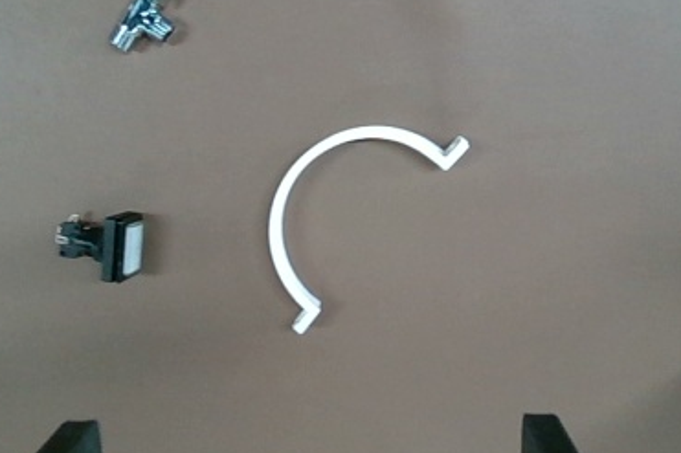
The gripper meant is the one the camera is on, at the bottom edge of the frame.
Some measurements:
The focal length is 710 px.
How far left/right must the TCP travel to sit in line with the white curved strip? Roughly is fine.
=> 8cm to the right
Along the tool's pointing axis, how far past the tip is the white curved strip? Roughly is fine.
=> approximately 39cm
How big a vertical shift, in the gripper frame, aims the gripper at the white curved strip? Roughly is fine.
=> 3cm up
